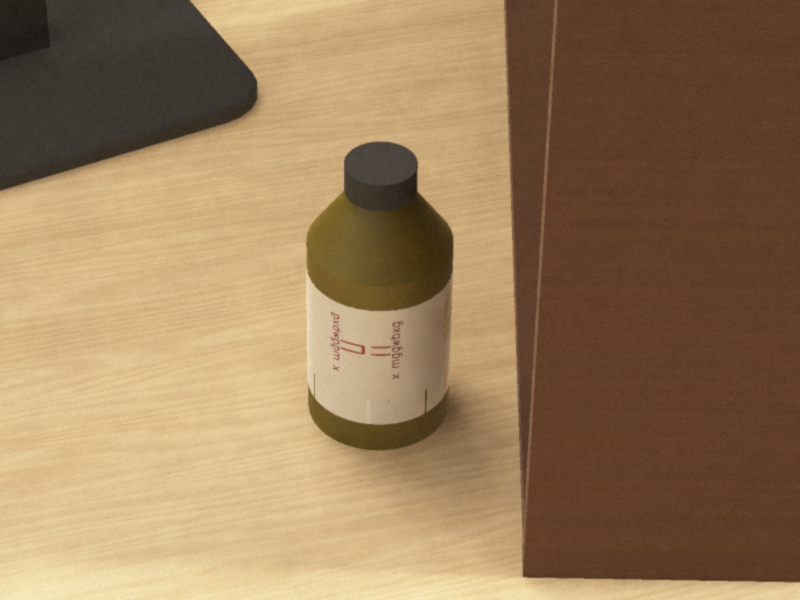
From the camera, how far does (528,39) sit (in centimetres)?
134.2

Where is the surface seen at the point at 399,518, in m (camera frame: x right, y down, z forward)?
(0.000, 0.091, 1.094)

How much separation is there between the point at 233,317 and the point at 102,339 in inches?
2.36

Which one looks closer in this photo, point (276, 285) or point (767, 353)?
point (767, 353)

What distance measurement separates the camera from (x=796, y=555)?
41.69 inches

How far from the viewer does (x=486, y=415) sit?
3.754 feet

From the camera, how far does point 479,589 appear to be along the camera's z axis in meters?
1.06

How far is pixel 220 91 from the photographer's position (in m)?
1.31

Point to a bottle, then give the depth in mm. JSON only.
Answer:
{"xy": [379, 305], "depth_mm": 1075}

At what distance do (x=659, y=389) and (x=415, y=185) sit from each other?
13.8 cm

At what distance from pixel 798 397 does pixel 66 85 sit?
1.530 feet

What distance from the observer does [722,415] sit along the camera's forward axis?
1012 millimetres

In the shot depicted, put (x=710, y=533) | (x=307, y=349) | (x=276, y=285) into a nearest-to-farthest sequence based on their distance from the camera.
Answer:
(x=710, y=533) → (x=307, y=349) → (x=276, y=285)

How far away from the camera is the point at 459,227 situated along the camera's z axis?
124.6cm

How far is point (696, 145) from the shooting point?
93.1cm

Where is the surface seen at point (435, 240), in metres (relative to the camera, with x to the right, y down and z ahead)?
(0.015, -0.024, 1.079)

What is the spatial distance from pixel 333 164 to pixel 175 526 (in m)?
0.26

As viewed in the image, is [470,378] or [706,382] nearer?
[706,382]
